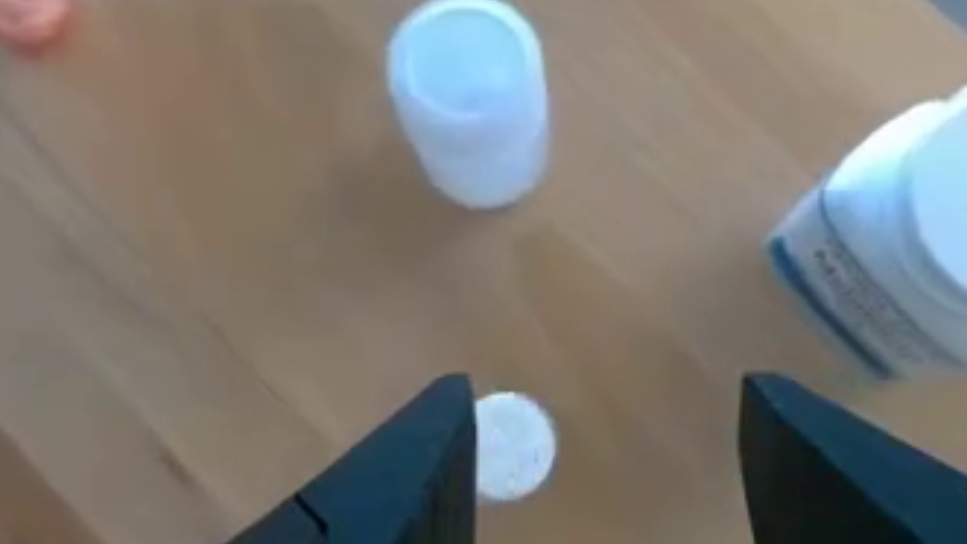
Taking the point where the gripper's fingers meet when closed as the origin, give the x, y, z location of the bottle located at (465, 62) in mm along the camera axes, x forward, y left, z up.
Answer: 79, 24, 56
